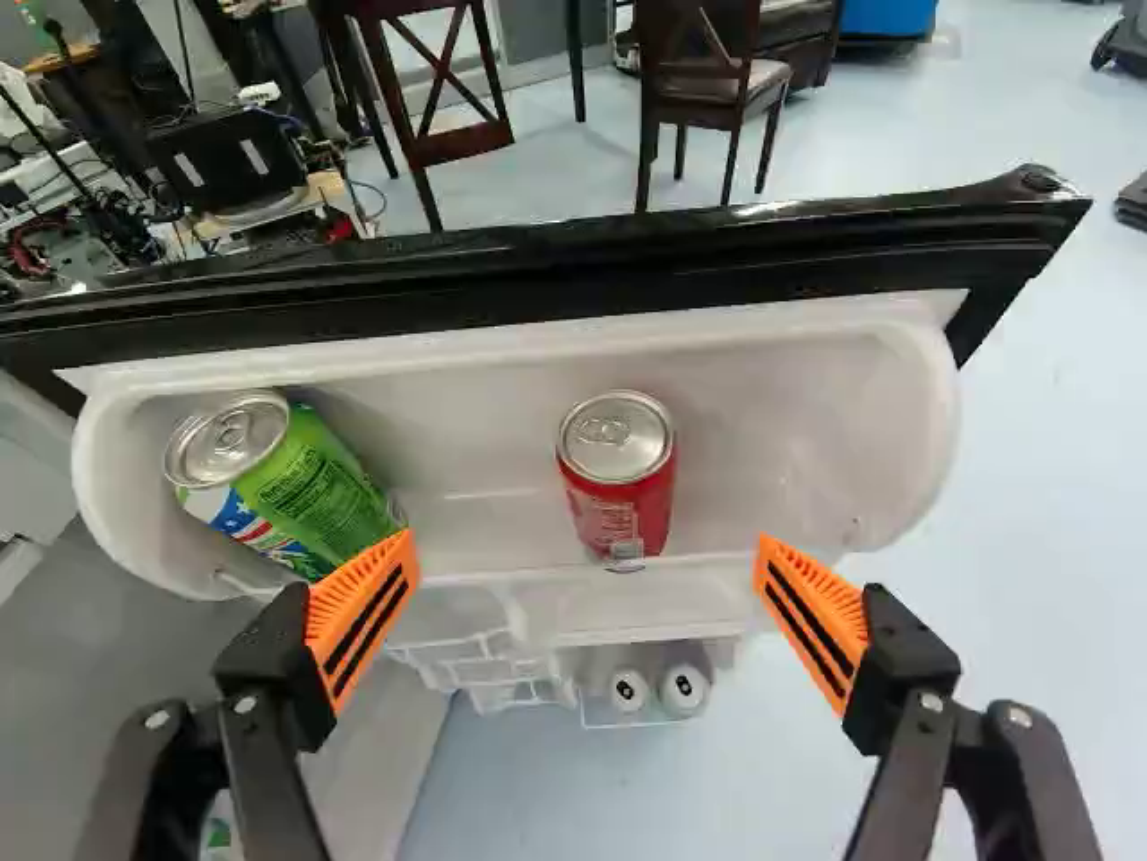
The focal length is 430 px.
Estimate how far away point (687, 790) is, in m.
0.664
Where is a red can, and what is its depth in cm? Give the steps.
Location: (617, 485)
Edges: (563, 479), (674, 471)
Size in pixels = sqrt((674 - 563)^2 + (479 - 471)^2) = 111 px
True size: about 4.9 cm
Distance = focal length * true size / size in pixels = 430 * 4.9 / 111 = 19.0 cm
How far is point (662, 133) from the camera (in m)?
2.201
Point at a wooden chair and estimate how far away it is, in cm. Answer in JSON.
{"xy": [714, 78], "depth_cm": 135.4}
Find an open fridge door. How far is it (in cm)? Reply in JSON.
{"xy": [592, 268], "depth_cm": 16.3}
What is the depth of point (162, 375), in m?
0.184
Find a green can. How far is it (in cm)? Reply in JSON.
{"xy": [318, 495], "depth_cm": 19.9}
